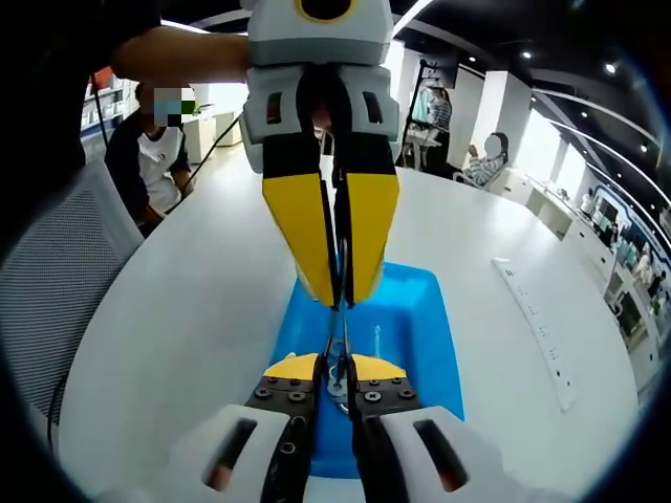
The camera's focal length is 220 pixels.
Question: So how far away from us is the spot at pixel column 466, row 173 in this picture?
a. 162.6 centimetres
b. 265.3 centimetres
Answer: a

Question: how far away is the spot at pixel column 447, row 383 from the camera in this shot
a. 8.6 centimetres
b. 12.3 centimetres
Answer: b

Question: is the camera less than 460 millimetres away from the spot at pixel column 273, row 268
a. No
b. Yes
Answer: b

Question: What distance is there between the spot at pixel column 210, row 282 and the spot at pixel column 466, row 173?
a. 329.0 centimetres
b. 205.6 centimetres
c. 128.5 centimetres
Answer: b

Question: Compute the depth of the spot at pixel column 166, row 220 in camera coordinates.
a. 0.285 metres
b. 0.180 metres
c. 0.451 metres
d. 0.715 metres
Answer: a

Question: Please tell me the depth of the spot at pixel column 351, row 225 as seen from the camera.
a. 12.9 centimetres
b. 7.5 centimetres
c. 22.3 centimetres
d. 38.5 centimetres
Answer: b

